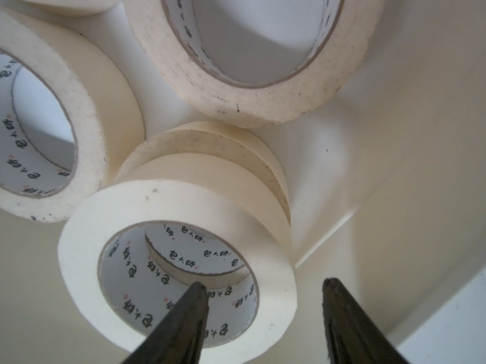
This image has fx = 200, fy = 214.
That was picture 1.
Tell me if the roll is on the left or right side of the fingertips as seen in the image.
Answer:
left
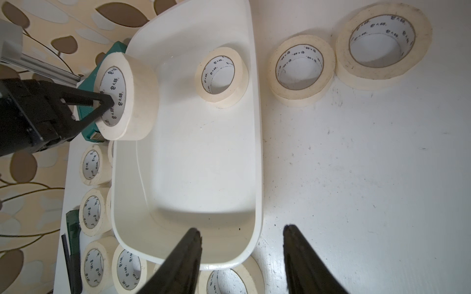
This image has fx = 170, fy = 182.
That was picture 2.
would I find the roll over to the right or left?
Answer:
right
